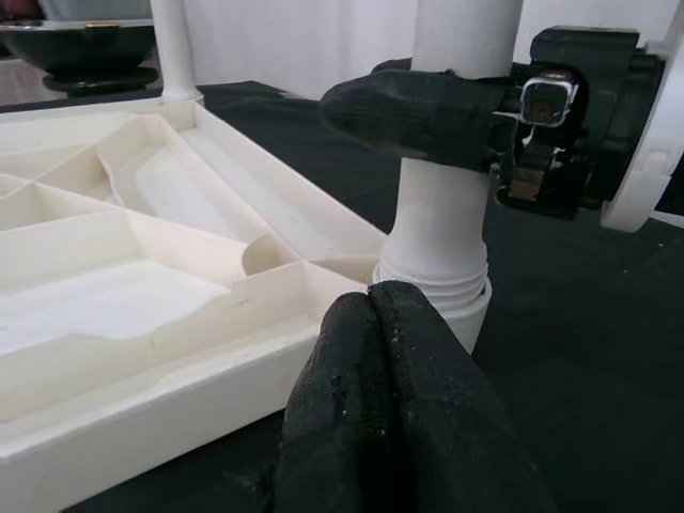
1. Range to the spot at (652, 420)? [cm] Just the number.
17.7
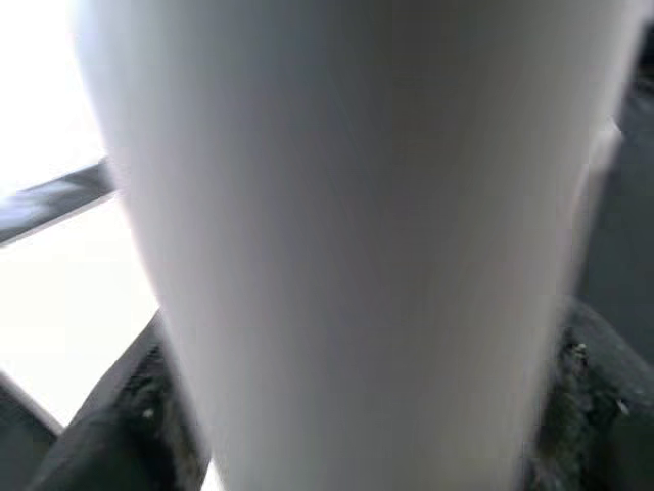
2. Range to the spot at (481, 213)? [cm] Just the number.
4.5
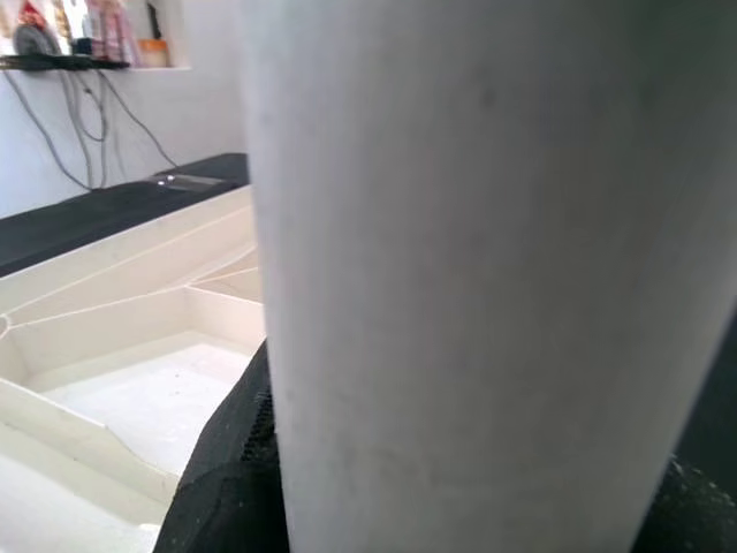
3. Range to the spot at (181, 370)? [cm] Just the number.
21.6
